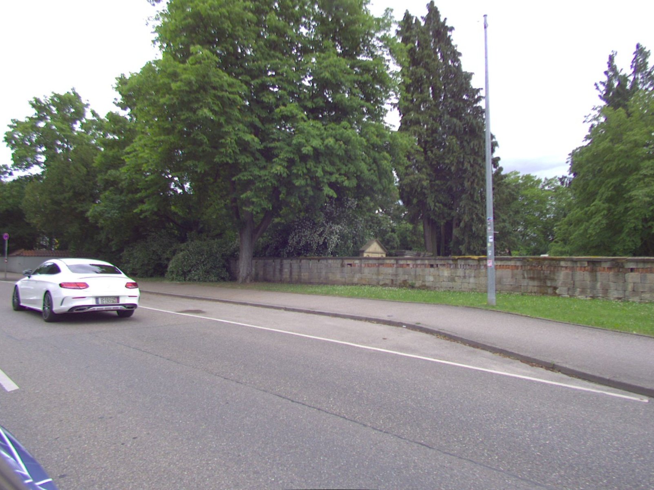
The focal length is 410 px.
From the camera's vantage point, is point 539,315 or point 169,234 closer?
point 539,315

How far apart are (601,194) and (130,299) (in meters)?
31.4

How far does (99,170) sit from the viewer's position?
88.6 ft

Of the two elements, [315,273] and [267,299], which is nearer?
[267,299]

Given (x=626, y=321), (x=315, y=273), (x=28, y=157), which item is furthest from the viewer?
(x=28, y=157)

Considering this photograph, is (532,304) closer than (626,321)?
No

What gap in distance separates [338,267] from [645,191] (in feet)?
68.2

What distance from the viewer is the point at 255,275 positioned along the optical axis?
75.6ft

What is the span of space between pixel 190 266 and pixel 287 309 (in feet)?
41.6

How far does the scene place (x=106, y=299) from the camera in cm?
821

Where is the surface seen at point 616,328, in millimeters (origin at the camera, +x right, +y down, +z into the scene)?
(5913, 1645, 8225)

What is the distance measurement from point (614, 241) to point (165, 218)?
1276 inches

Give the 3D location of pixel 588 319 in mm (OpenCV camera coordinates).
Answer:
(6007, 1672, 9253)

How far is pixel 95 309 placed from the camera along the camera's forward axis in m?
8.05

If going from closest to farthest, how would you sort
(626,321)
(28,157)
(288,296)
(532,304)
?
(626,321), (532,304), (288,296), (28,157)

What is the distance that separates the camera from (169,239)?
31040 millimetres

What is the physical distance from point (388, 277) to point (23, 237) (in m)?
35.1

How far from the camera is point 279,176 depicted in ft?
62.1

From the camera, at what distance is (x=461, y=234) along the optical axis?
2630 centimetres

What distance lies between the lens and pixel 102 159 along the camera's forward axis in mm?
26862

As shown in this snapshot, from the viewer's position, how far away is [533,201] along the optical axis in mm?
54739

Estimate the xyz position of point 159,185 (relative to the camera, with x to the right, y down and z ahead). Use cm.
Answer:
(-879, -302, 2151)

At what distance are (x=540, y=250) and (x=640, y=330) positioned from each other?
41.5 meters
